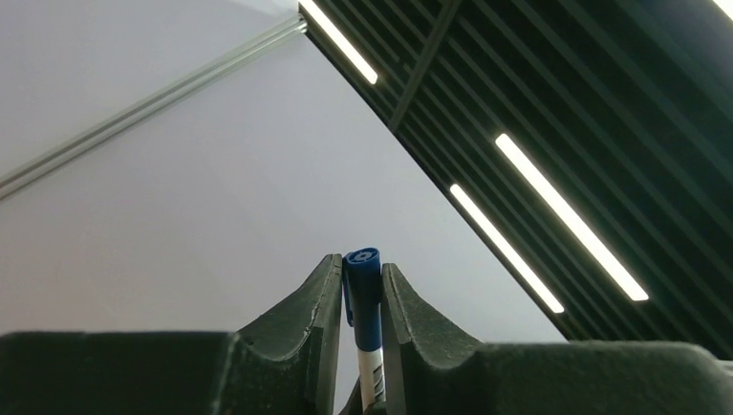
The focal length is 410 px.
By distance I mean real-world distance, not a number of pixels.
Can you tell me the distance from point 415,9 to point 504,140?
968 millimetres

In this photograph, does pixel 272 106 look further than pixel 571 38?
No

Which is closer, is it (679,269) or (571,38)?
(571,38)

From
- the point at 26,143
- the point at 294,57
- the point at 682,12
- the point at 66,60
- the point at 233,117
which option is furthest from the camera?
the point at 682,12

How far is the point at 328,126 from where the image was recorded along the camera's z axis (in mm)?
958

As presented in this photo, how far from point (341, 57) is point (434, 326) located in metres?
3.44

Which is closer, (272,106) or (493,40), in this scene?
(272,106)

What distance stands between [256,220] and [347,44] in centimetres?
267.8

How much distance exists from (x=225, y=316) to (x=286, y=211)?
0.797 ft

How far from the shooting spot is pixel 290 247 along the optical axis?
858mm

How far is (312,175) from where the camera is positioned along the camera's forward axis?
914 mm

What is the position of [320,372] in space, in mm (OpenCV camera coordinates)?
(-10, 35, 85)

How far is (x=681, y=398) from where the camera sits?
3.1 cm

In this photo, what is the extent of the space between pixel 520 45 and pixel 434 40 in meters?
0.57

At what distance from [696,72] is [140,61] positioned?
6.335 ft

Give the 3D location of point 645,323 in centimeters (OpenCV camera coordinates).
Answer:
(164.9, 68.7, 241.2)

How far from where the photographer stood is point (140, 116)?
2.851 ft

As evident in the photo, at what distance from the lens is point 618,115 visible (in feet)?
6.34

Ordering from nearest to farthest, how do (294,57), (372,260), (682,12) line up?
(372,260) < (294,57) < (682,12)

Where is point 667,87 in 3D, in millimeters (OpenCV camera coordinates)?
(1249, -497, 1718)

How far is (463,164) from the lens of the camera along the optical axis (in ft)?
9.58

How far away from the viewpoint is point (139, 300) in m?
0.77

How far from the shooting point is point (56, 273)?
761mm
